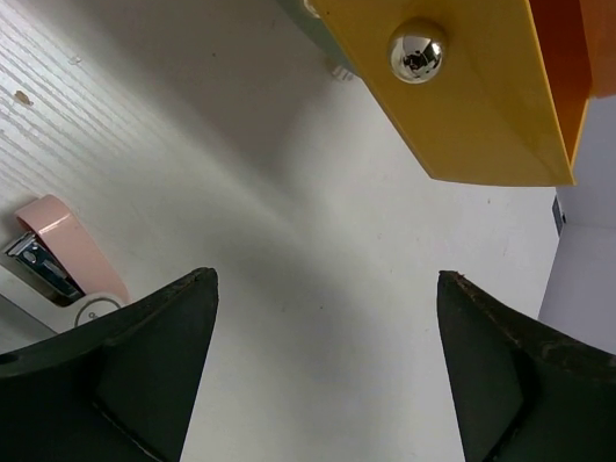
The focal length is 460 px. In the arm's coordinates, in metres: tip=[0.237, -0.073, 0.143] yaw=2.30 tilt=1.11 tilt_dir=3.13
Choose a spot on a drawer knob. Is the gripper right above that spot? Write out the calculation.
Drawer knob: at (418, 41)
Going straight down, the gripper lands at: (120, 237)
Gap right in the image ≈ 0.040 m
Gap up in the image ≈ 0.081 m
Image right, in the arm's axes = (cos(yaw), sin(yaw)) = (cos(2.30), sin(2.30)) = (-0.666, 0.746)
Image up, in the arm's axes = (-sin(yaw), cos(yaw)) = (-0.746, -0.666)
Move = gap right × image right + gap up × image up = 0.040 × (-0.666, 0.746) + 0.081 × (-0.746, -0.666) = (-0.087, -0.024) m
Target = tip + move = (0.237, -0.073) + (-0.087, -0.024) = (0.150, -0.097) m
Length of the move = √((-0.087)² + (-0.024)²) = 0.090 m
Lined up (within 0.02 m)? 0.090 ≥ 0.02, so no
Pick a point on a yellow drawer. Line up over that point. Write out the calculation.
Yellow drawer: at (495, 120)
Going straight down, the gripper lands at: (120, 237)
Gap right in the image ≈ 0.090 m
Gap up in the image ≈ 0.055 m
Image right, in the arm's axes = (cos(yaw), sin(yaw)) = (cos(2.30), sin(2.30)) = (-0.666, 0.746)
Image up, in the arm's axes = (-sin(yaw), cos(yaw)) = (-0.746, -0.666)
Move = gap right × image right + gap up × image up = 0.090 × (-0.666, 0.746) + 0.055 × (-0.746, -0.666) = (-0.101, 0.031) m
Target = tip + move = (0.237, -0.073) + (-0.101, 0.031) = (0.136, -0.042) m
Length of the move = √((-0.101)² + 0.031²) = 0.106 m
Lined up to begin with (within 0.02 m)? 0.106 ≥ 0.02, so no
